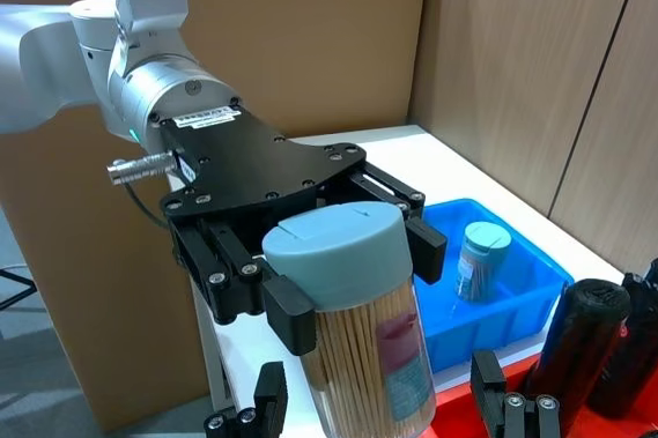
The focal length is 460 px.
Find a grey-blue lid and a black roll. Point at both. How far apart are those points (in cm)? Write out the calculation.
Grey-blue lid: at (342, 252), depth ≈ 13.6 cm
Black roll: at (592, 310), depth ≈ 28.3 cm
Offset in the image plane ≈ 15.4 cm
Depth offset = 28.3 − 13.6 = 14.7 cm
Distance = √(offset in the image plane² + depth offset²) = √(15.4² + 14.7²) = 21.3 cm
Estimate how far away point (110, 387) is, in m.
0.94
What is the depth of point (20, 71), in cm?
28.8
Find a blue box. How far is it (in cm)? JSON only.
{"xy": [460, 327], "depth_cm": 39.0}
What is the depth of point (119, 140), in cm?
68.6
